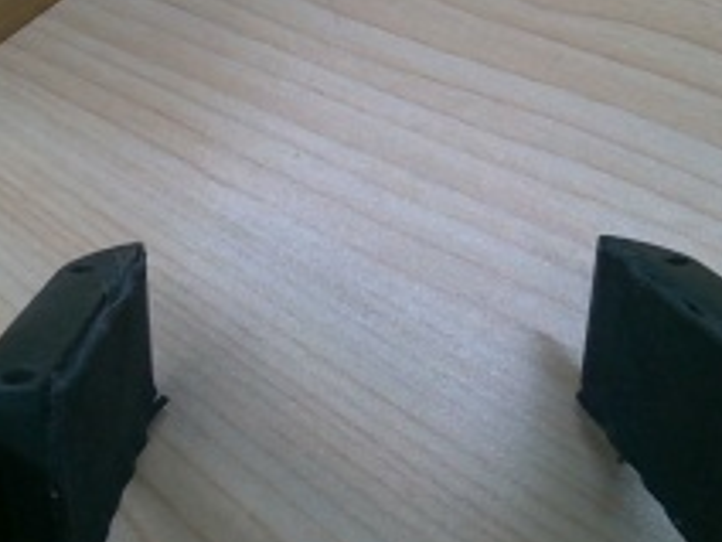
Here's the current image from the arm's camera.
Need depth of the surface at (263, 376) from the camera.
Options: 10.8 cm | 3.9 cm | 6.5 cm
10.8 cm
Give the range difference of the surface at (410, 83) relative to the surface at (693, 339).
Options: 9.4 cm | 4.2 cm | 6.3 cm
6.3 cm
I need the actual distance from the surface at (325, 32) to the surface at (137, 206), not the on-screen one.
Options: 9.2 cm | 5.1 cm
5.1 cm
How far off is the surface at (318, 206) from whoever took this picture?
Options: 12.3 cm | 22.6 cm | 6.6 cm | 3.6 cm
12.3 cm
How far away does the surface at (325, 32) sit from the point where this was shot?
Options: 20.3 cm | 9.8 cm | 14.1 cm
14.1 cm
Say how far the surface at (263, 376) is from the surface at (318, 206).
Options: 5.4 cm | 3.1 cm | 1.7 cm
3.1 cm
Guess how far the surface at (710, 444) is from the lens.
Options: 7.1 cm | 3.7 cm
7.1 cm
Determine whether the surface at (137, 206) is located at a distance greater than 30 cm from the camera.
Options: Yes | No
No
